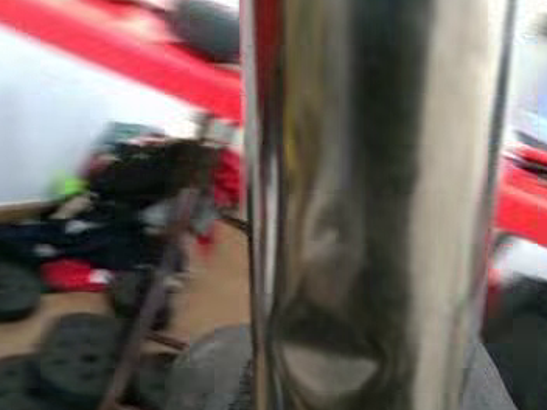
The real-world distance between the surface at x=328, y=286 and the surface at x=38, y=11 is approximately 48cm.
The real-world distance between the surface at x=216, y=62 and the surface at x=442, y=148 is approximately 48cm.
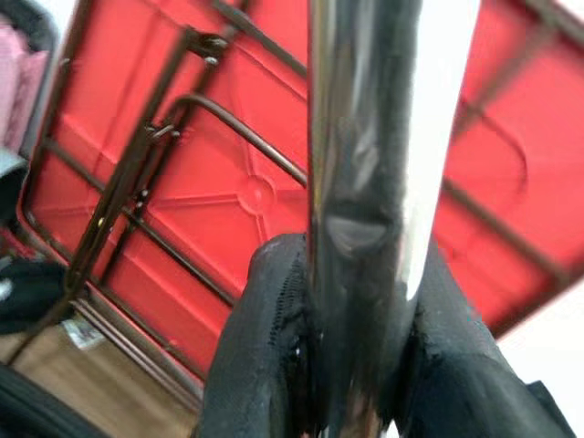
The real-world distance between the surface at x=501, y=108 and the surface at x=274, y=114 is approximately 31cm.
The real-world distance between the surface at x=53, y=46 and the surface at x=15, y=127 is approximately 19cm.
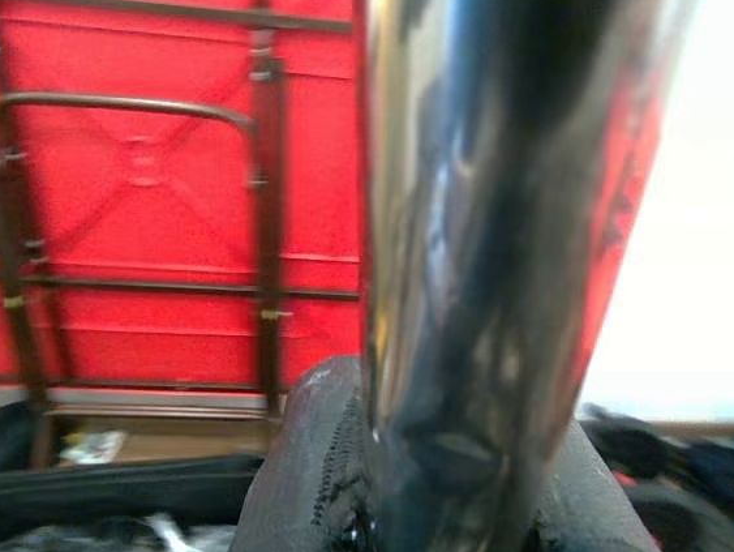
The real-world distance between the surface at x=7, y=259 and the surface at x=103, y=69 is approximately 30cm.
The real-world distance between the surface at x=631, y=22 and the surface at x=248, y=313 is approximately 88cm.
